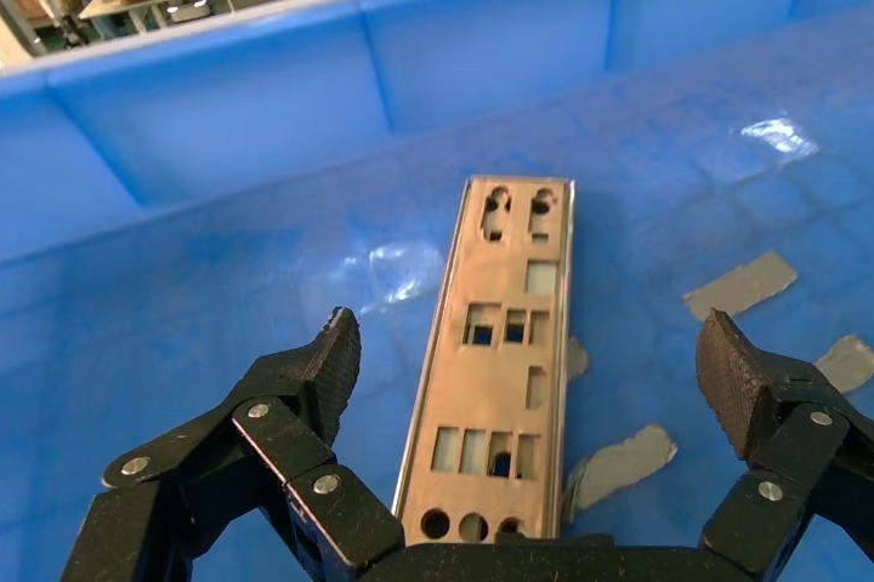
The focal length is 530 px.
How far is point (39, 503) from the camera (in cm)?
18.7
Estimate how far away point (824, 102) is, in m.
0.297
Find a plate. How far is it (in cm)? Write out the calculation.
Pixel: (504, 363)
Edge pixels: (426, 358), (567, 365)
Size in the image = sqrt((567 - 426)^2 + (365 - 358)^2) = 141 px
Real size ≈ 5.3 cm
Depth = focal length * real size / size in the image = 530 * 5.3 / 141 = 19.9 cm
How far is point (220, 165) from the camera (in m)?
0.271
